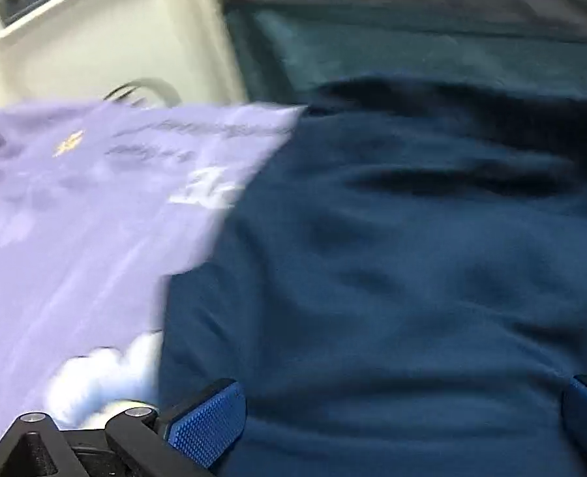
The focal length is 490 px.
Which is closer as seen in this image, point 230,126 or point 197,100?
point 230,126

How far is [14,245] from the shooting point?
0.38 meters

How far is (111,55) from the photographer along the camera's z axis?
61.7 centimetres

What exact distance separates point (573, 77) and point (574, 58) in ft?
0.12

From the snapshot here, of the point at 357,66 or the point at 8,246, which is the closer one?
the point at 8,246

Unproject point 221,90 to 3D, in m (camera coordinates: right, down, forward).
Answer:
(-0.122, -0.235, 0.743)

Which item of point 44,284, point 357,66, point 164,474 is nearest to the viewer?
point 164,474

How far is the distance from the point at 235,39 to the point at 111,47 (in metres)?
0.55

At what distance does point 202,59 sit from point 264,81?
448 millimetres

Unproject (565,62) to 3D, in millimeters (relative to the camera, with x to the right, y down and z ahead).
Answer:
(404, -281, 621)

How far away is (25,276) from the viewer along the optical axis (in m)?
0.34

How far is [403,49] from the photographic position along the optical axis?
838 millimetres

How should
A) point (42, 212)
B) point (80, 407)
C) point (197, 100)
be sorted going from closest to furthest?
point (80, 407)
point (42, 212)
point (197, 100)

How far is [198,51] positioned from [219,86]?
0.07m

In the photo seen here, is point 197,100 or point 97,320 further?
point 197,100

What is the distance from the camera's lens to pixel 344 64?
96.2 cm

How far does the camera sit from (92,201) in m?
0.38

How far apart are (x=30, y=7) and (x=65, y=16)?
55mm

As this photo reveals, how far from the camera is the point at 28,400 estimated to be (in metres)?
0.26

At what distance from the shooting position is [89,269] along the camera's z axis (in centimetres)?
32.1

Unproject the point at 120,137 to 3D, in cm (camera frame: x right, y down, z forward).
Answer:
(-17.1, -9.7, 44.1)

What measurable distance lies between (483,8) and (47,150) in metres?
0.66

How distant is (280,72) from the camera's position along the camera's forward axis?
1.07 m
